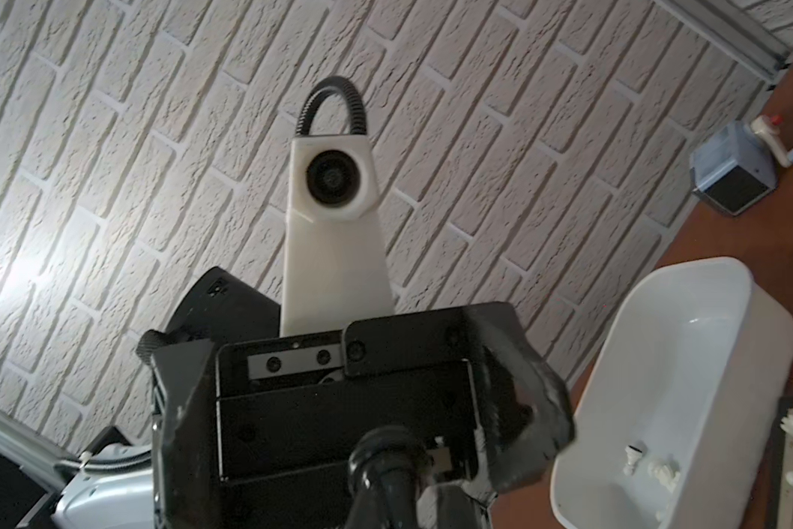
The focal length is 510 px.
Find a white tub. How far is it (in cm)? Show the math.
Location: (690, 372)
Edge pixels: (590, 381), (765, 442)
Span in the image = √((765 − 590)² + (442 − 381)²) = 185 px
Real span ≈ 16.2 cm
Depth = focal length × real span / span in the image = 510 × 16.2 / 185 = 44.7 cm
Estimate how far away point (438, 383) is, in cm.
20.3
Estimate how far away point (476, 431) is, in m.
0.20
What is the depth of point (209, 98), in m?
0.70
